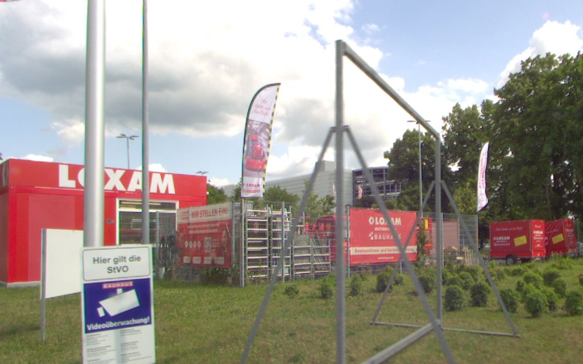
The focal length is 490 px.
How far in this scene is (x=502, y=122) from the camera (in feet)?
173

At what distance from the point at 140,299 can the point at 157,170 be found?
13.7m

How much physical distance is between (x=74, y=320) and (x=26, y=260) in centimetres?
728

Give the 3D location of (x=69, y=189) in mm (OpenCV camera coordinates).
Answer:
(-6746, 280, 16346)

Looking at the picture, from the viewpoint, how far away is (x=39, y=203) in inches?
624

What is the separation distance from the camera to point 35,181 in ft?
52.0

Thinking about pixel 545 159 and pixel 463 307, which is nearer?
pixel 463 307

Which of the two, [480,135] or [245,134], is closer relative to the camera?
[245,134]

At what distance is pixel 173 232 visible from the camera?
54.5ft

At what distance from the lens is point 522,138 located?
51.4 meters

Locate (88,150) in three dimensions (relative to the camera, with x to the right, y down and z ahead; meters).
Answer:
(-2.10, -0.30, 5.61)

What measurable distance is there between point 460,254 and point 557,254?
8375 mm

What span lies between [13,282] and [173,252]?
172 inches

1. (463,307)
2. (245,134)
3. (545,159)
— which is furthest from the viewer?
(545,159)

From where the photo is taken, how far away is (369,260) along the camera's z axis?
15979mm

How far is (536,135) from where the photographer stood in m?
49.7

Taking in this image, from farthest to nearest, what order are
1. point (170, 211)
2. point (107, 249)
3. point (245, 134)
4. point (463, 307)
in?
1. point (170, 211)
2. point (245, 134)
3. point (463, 307)
4. point (107, 249)

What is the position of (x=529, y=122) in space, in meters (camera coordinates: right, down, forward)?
(24.89, -6.12, 49.13)

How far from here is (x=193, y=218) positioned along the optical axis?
50.9ft

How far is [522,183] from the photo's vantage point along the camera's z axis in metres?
59.9

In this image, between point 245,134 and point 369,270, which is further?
point 369,270

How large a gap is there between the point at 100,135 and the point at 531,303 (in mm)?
7178

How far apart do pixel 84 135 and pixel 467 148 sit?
2826 inches
